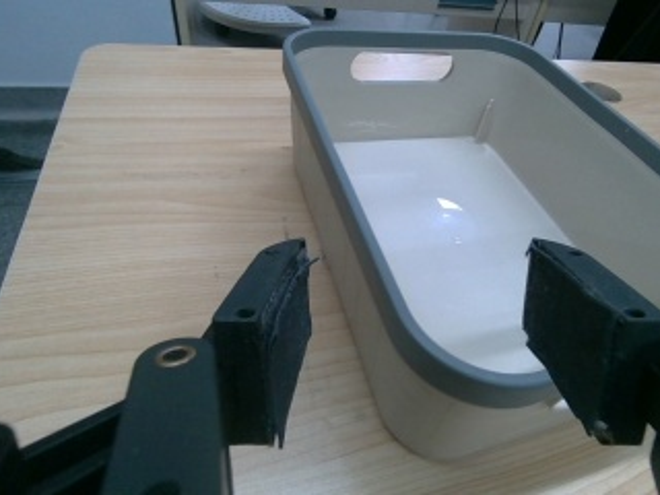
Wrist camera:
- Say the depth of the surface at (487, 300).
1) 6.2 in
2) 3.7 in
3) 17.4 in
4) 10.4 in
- 4
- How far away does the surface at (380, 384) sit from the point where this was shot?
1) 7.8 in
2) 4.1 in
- 1
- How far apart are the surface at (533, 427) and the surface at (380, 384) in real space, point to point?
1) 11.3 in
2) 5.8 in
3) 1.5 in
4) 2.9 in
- 4
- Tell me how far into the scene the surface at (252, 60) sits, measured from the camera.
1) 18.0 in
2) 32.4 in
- 1
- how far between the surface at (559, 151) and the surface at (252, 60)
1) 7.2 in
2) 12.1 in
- 2
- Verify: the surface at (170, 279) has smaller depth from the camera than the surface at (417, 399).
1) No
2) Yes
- 1
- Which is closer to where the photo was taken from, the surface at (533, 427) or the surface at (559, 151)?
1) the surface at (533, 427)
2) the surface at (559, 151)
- 1
